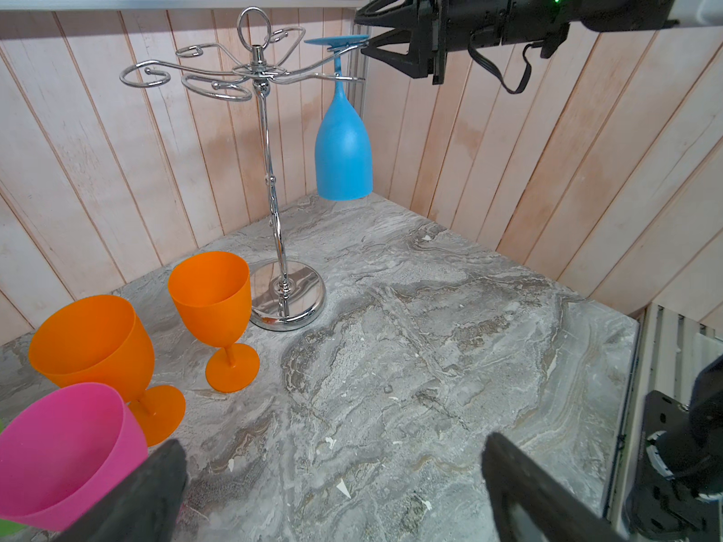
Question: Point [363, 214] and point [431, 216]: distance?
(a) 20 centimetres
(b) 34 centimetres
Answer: (a) 20 centimetres

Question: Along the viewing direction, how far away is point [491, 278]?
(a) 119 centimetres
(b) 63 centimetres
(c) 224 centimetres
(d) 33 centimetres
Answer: (b) 63 centimetres

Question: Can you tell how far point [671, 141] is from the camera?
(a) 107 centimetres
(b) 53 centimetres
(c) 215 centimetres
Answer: (b) 53 centimetres

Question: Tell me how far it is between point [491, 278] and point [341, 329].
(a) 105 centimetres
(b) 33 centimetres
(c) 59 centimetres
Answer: (b) 33 centimetres

